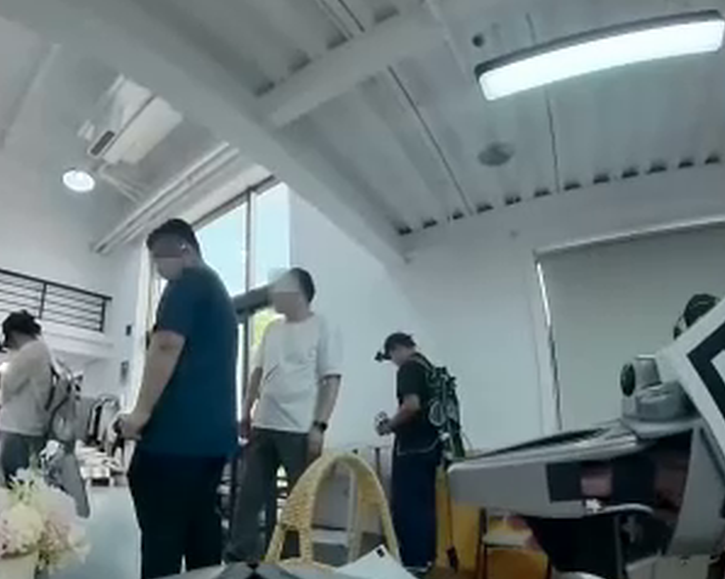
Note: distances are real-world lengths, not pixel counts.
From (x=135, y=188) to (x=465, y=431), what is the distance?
17.316 ft

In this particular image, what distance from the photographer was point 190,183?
4660 mm

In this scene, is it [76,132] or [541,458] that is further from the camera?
[76,132]

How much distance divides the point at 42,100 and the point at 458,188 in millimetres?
4397

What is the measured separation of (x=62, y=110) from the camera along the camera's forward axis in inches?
132.06

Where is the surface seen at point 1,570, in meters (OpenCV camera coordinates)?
(-0.293, 0.225, 0.146)

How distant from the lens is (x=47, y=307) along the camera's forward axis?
4302mm

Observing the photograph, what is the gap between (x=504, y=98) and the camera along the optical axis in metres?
2.193

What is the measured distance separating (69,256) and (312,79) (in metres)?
5.328

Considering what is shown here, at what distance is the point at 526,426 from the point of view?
9.091 feet

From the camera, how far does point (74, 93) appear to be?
322.7cm

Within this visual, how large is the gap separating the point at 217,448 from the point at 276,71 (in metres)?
1.857

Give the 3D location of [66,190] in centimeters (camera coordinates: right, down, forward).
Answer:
(-438.9, -184.7, 464.0)

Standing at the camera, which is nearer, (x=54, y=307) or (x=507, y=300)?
(x=507, y=300)

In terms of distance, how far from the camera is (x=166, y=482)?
0.963 metres

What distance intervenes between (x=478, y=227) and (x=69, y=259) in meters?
5.757

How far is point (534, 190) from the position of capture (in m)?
3.115

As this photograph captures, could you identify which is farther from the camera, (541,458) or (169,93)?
(169,93)

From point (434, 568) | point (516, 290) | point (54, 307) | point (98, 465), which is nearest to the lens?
point (434, 568)

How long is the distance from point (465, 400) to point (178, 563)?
8.314 feet

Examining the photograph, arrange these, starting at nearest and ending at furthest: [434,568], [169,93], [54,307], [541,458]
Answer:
[541,458], [169,93], [434,568], [54,307]

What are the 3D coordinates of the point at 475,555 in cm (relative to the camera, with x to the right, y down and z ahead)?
(93.6, 181.4, 225.7)

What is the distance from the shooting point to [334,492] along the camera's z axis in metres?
2.629
